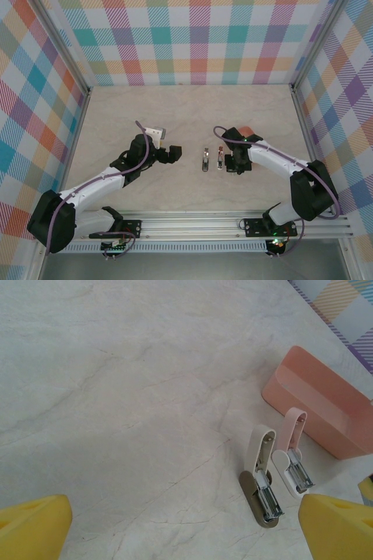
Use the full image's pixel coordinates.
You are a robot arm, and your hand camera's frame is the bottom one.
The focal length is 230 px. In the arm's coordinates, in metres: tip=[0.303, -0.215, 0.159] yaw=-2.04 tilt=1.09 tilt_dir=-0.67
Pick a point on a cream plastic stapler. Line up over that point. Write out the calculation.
Cream plastic stapler: at (261, 478)
Spot straight below the gripper: (129, 544)
Gap right in the picture ≈ 0.136 m
Gap up in the picture ≈ 0.068 m
Picture right, in the arm's axes = (cos(yaw), sin(yaw)) = (cos(-2.04), sin(-2.04)) = (-0.452, -0.892)
Picture up, in the arm's axes = (-sin(yaw), cos(yaw)) = (0.892, -0.452)
Move = gap right × picture right + gap up × picture up = 0.136 × (-0.452, -0.892) + 0.068 × (0.892, -0.452) = (-0.001, -0.152) m
New position = tip + move = (0.303, -0.215) + (-0.001, -0.152) = (0.302, -0.367) m
Length of the move = √((-0.001)² + (-0.152)²) = 0.152 m
Lined up to begin with (within 0.02 m)? 0.152 ≥ 0.02, so no
